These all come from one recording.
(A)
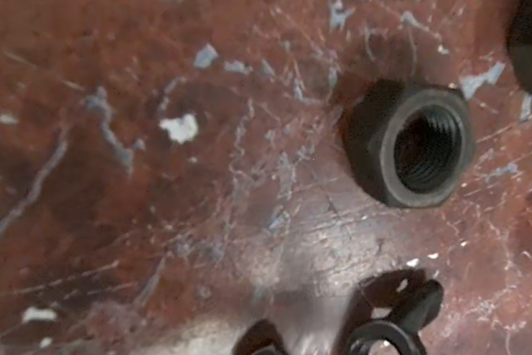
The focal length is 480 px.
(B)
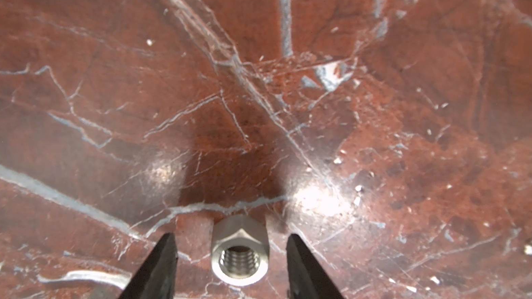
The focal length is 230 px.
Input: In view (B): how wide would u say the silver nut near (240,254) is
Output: 0.02 metres
